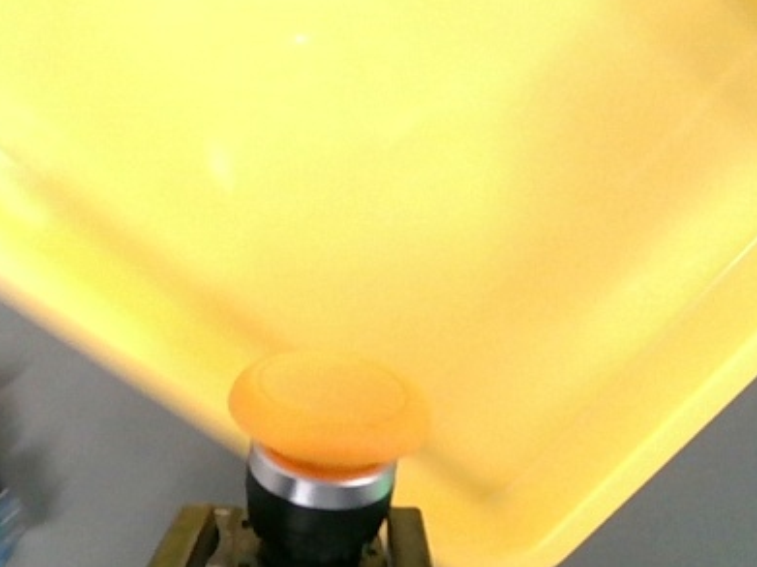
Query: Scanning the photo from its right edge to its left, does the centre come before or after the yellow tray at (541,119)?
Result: After
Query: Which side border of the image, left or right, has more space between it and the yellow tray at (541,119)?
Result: Left
